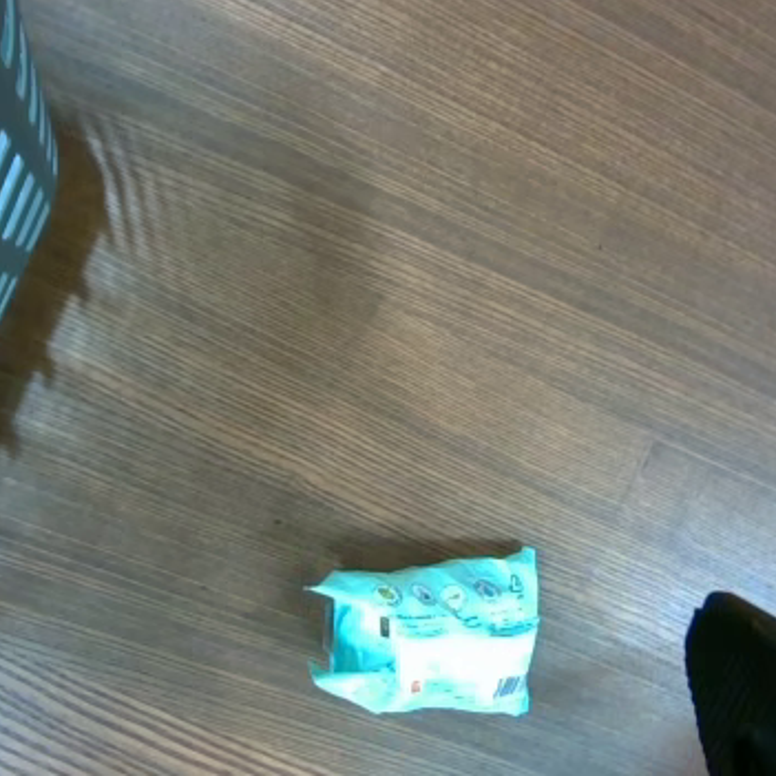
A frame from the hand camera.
From the lens, the teal packet @ <430, 628> is about 317 mm away.
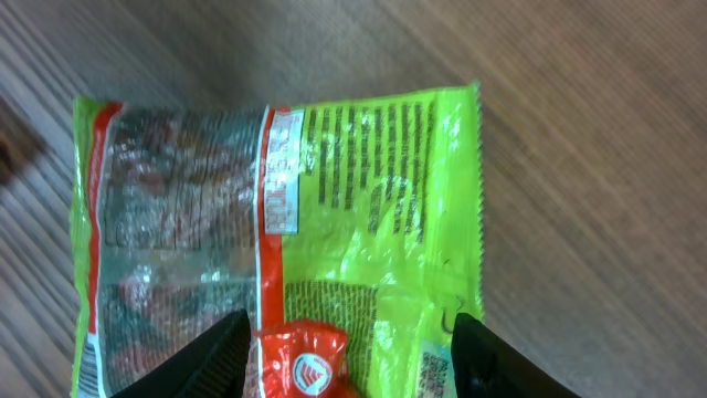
From the lens, the green plastic packet @ <291, 213> is about 128 mm away.
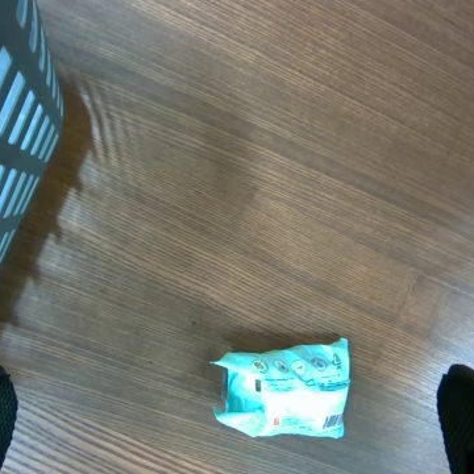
From the lens, the teal packet @ <287, 383> is about 314 mm away.
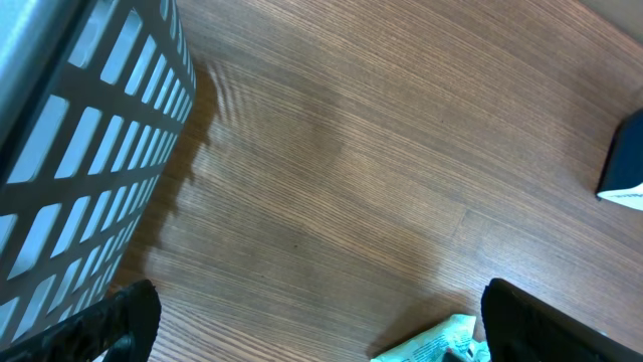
From the lens, the green packet @ <447, 337> is about 360 mm away.
